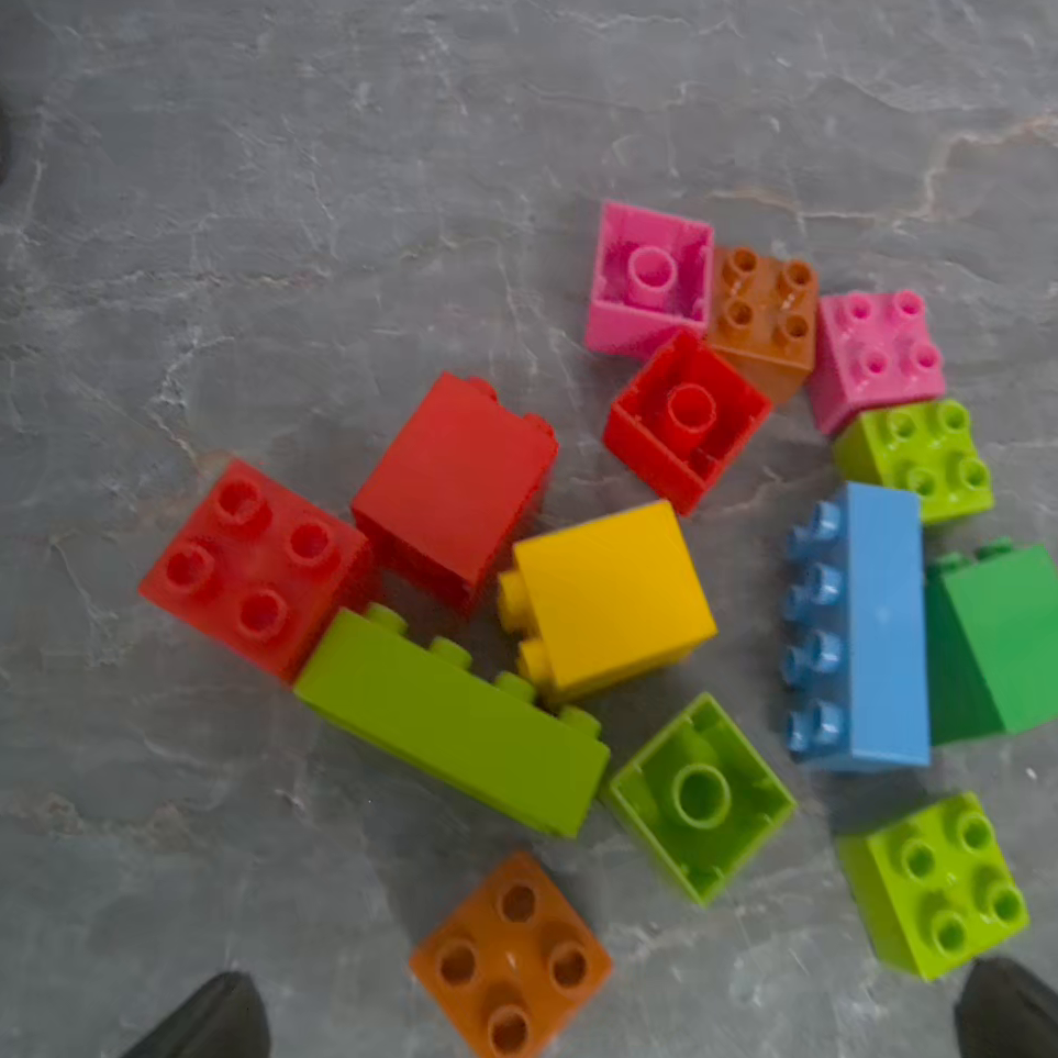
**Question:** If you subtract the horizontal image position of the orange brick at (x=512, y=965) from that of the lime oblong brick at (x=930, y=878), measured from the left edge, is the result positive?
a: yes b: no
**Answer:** a: yes

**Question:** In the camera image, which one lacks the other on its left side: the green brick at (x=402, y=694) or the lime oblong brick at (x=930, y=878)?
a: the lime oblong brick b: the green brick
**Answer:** b: the green brick

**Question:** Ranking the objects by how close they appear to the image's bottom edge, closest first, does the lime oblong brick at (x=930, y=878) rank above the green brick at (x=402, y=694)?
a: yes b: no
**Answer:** a: yes

